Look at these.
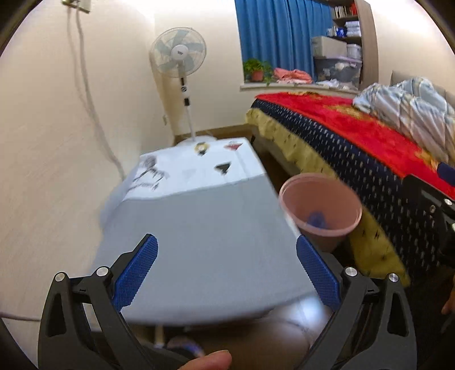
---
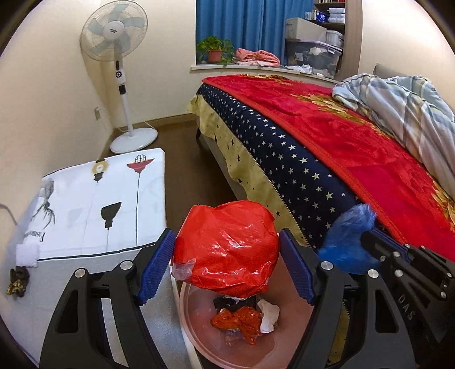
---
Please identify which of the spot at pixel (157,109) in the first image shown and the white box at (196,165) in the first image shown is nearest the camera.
The white box at (196,165) in the first image shown.
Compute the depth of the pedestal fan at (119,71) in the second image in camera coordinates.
80.8 centimetres.
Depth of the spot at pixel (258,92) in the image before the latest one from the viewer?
161.7 centimetres.
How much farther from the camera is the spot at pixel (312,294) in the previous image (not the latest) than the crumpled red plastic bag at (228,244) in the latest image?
13.3 centimetres.
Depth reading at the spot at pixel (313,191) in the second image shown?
25.6 centimetres.
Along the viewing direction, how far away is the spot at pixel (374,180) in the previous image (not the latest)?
34.2 centimetres.
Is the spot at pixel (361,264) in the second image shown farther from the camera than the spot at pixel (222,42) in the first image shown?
Nope.
